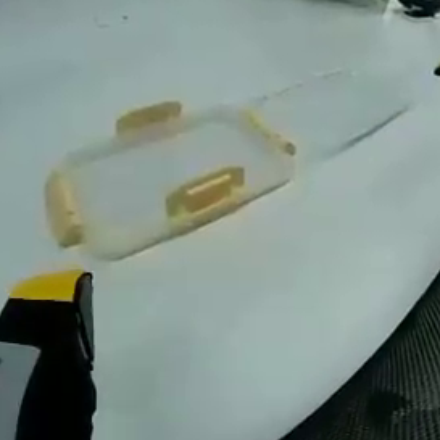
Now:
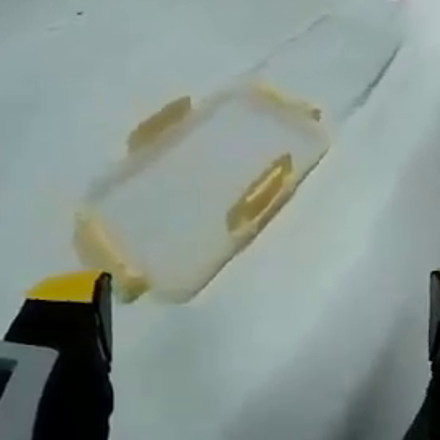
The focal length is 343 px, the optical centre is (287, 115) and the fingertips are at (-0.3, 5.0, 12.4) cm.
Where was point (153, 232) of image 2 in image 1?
[108, 201]
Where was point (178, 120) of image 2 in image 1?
[164, 118]
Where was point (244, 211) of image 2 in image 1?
[183, 202]
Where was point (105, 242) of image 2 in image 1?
[67, 197]
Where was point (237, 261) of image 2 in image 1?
[170, 244]
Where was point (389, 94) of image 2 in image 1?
[376, 150]
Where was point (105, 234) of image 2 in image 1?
[70, 191]
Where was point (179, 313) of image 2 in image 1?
[101, 268]
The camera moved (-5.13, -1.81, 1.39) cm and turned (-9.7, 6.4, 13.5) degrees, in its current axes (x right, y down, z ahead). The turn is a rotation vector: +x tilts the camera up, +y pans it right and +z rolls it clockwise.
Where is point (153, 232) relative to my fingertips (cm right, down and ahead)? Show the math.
Match in image 1: (108, 201)
Lens distortion: too large to triangulate
Estimated depth ≈ 19.6 cm
Right of the camera ≈ -8.4 cm
Down from the camera ≈ 7.4 cm
Offset = (right, down, depth) - fingertips = (-8.4, 7.4, 19.6) - (-0.3, 5.0, 12.4) = (-8.1, 2.4, 7.2) cm
Between the fingers? no
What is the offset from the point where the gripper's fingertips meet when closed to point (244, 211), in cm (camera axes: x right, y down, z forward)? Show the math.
Match in image 1: (183, 202)
Lens distortion: small
Corrected for the turn = (183, 202) rotated by (9.7, -6.4, -13.5) degrees = (161, 171)
Parallax in x = 161 - 244 = -83 px
Pixels from centre = 161 - 287 = -126 px
Depth = (focal length · move right - pixels from centre · move ahead) / parallax = (343 · (-5.13) - (-126) · 1.39) / (-83) = (-1759.59 - (-175.14)) / (-83) = -1584.45 / (-83) = 19.1 cm
Right of the camera ≈ -2.5 cm
Down from the camera ≈ 5.5 cm
Offset = (right, down, depth) - fingertips = (-2.5, 5.5, 19.1) - (-0.3, 5.0, 12.4) = (-2.2, 0.5, 6.7) cm
Between the fingers? no
